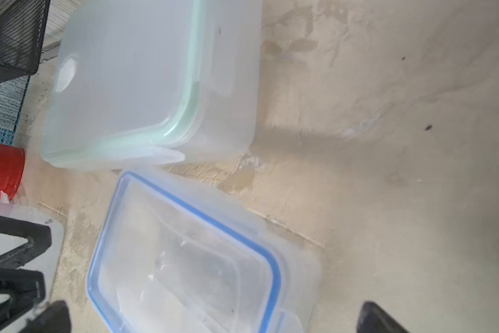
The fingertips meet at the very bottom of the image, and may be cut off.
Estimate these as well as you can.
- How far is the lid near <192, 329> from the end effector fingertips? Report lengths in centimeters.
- Approximately 5.3 centimeters.
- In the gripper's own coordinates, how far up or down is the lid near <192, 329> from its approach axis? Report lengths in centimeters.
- 4.4 centimeters down.
